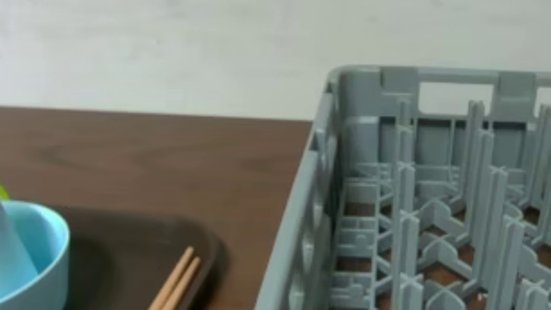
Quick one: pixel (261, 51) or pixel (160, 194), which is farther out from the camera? That's pixel (261, 51).
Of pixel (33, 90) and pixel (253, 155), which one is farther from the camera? Pixel (33, 90).
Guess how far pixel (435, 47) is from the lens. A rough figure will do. Maybe 53 cm.
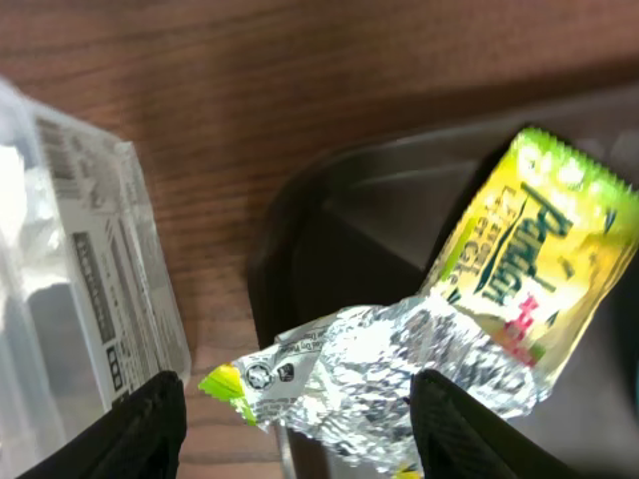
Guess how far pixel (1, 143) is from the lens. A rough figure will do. Maybe 9 cm.
